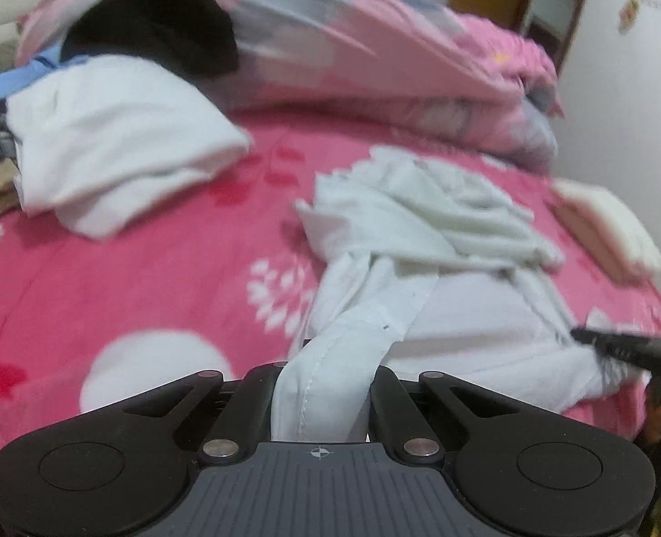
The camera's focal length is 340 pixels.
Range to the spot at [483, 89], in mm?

Roughly 605 mm from the viewpoint.

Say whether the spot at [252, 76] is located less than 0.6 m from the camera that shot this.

Yes.

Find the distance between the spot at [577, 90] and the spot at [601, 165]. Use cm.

Estimated: 55.5 cm.

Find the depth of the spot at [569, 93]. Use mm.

About 1536 mm.

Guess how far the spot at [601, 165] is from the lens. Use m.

That's 1.358 m.

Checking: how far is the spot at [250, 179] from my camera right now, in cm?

Looks like 41.7 cm.

